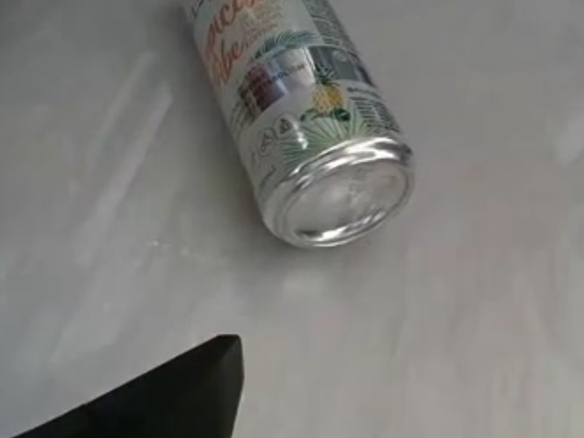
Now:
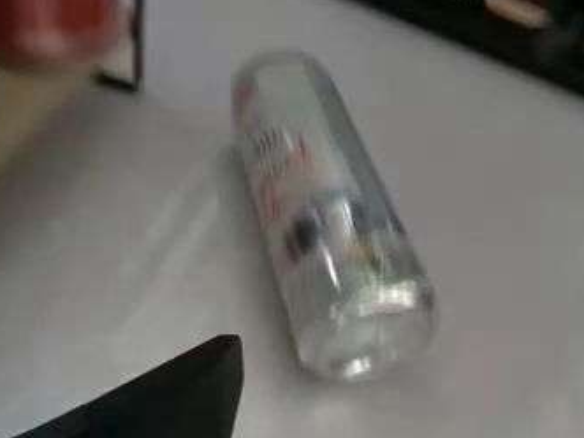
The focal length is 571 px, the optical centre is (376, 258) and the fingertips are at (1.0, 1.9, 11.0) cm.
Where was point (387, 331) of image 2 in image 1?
[360, 190]
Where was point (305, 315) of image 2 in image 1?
[267, 178]
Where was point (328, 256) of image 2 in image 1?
[290, 110]
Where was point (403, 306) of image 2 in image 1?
[377, 160]
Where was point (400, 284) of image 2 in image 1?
[372, 138]
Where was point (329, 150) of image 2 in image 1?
out of view
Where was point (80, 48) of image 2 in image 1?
out of view
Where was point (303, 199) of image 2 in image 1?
[257, 48]
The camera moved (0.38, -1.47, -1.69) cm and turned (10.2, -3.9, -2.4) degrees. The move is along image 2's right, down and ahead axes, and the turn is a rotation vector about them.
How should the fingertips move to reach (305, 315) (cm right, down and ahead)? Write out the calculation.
In image 1: (267, 178)
Lens distortion: small
Without the rotation = (267, 178) rotated by (-10.2, 3.9, 2.4) degrees = (309, 277)
Shift in y = 277 - 315 = -38 px
Pixels from centre = 277 - 258 = 19 px
Depth = (focal length · move down - pixels from centre · move ahead) / shift = (571 · (-1.47) - 19 · (-1.69)) / (-38) = (-839.37 - (-32.11)) / (-38) = -807.26 / (-38) = 21.2 cm
Right of the camera = (x - centre x) · depth / focal length = (305 - 376) · 21.2 / 571 = -2.6 cm
Down from the camera = (y - centre y) · depth / focal length = (315 - 258) · 21.2 / 571 = 2.1 cm
From the fingertips = (right, down, depth) - fingertips = (-2.6, 2.1, 21.2) - (1.0, 1.9, 11.0) = (-3.6, 0.2, 10.2) cm
Is that point where the fingertips would close? no
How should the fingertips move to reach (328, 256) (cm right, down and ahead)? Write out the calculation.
In image 1: (290, 110)
Lens distortion: small
Without the rotation = (290, 110) rotated by (-10.2, 3.9, 2.4) degrees = (335, 213)
Shift in y = 213 - 256 = -43 px
Pixels from centre = 213 - 258 = -45 px
Depth = (focal length · move down - pixels from centre · move ahead) / shift = (571 · (-1.47) - (-45) · (-1.69)) / (-43) = (-839.37 - 76.05) / (-43) = -915.42 / (-43) = 21.3 cm
Right of the camera = (x - centre x) · depth / focal length = (328 - 376) · 21.3 / 571 = -1.8 cm
Down from the camera = (y - centre y) · depth / focal length = (256 - 258) · 21.3 / 571 = -0.1 cm
From the fingertips = (right, down, depth) - fingertips = (-1.8, -0.1, 21.3) - (1.0, 1.9, 11.0) = (-2.8, -2.0, 10.3) cm
Is that point where the fingertips would close? no
